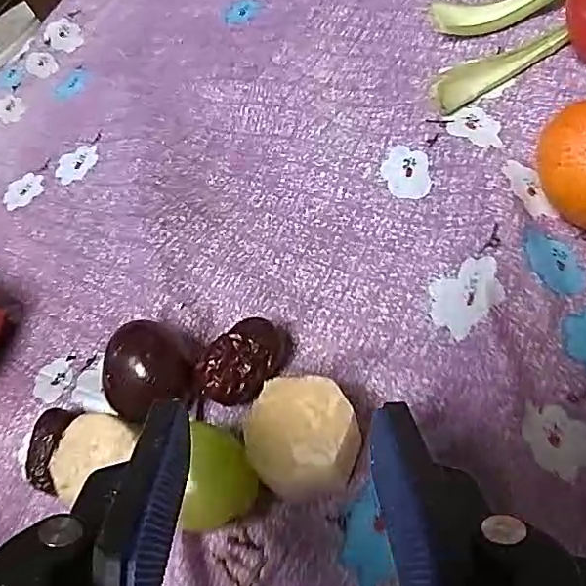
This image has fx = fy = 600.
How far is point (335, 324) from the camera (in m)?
0.166
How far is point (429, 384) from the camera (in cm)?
14.6
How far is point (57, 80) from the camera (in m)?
0.321
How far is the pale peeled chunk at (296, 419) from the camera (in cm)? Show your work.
Physical span ≈ 2.9 cm
Edges: (286, 377), (316, 496)
Span in pixels = √((316 - 286)² + (496 - 377)²) = 123 px
Distance = focal length × physical span / span in pixels = 600 × 2.9 / 123 = 14.1 cm
